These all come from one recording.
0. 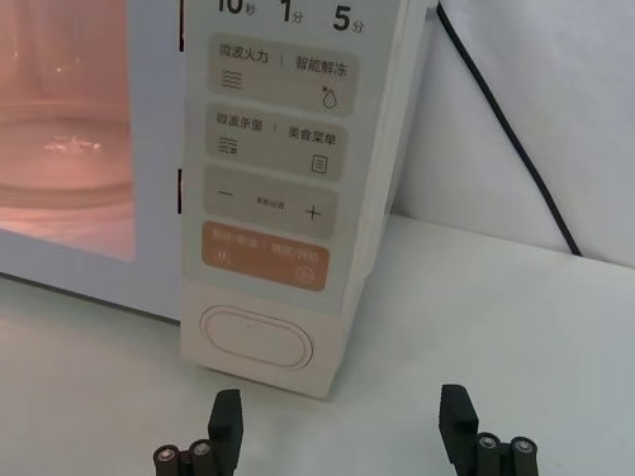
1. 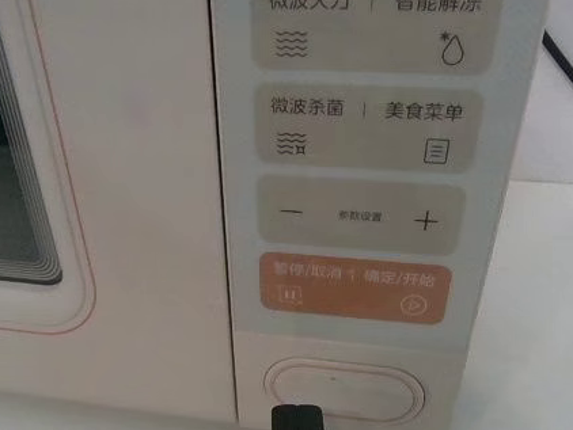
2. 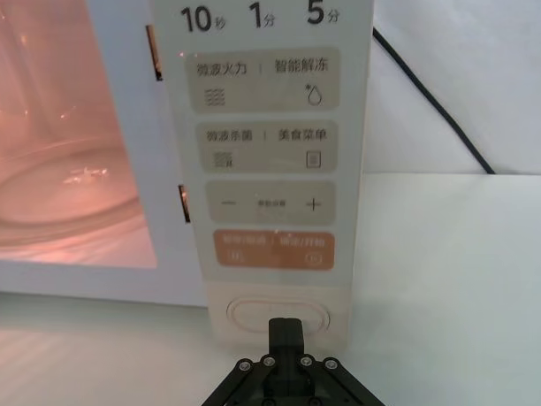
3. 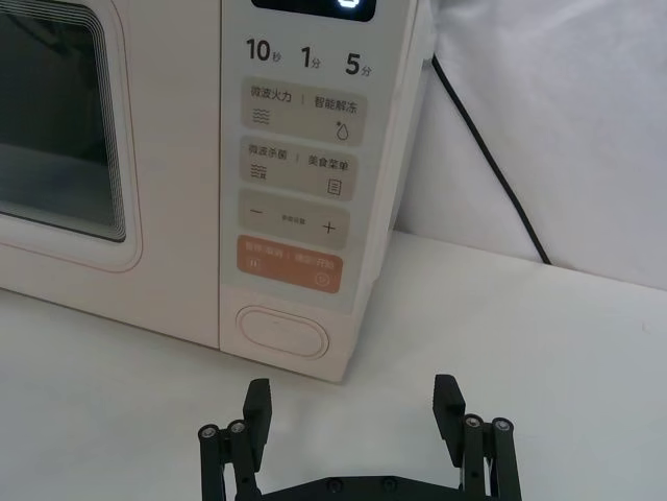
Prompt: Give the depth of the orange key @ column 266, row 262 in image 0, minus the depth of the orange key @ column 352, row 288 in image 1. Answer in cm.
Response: 5.6 centimeters

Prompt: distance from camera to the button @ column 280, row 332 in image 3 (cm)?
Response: Approx. 24.3 centimeters

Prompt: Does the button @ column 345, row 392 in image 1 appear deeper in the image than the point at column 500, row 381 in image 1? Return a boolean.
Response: False

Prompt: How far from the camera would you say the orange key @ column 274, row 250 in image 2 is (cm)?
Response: Approx. 17.1 centimeters

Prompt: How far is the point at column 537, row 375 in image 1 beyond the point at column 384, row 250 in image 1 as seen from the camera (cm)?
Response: Approx. 9.6 centimeters

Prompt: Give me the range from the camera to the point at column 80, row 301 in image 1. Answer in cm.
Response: Approx. 19.3 centimeters

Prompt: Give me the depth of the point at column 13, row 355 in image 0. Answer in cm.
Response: Approx. 27.2 centimeters

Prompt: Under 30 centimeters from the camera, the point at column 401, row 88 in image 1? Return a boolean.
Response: True

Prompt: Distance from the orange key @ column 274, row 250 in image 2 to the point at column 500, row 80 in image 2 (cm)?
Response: Approx. 35.4 centimeters

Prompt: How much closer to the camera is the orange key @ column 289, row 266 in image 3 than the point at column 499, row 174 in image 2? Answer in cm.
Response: 20.7 centimeters

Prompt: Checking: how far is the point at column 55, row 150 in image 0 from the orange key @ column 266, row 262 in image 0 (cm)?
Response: Approx. 28.1 centimeters

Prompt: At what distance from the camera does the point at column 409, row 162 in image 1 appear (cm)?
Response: Approx. 14.6 centimeters

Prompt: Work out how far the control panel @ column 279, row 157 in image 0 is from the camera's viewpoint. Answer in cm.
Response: Approx. 20.2 centimeters

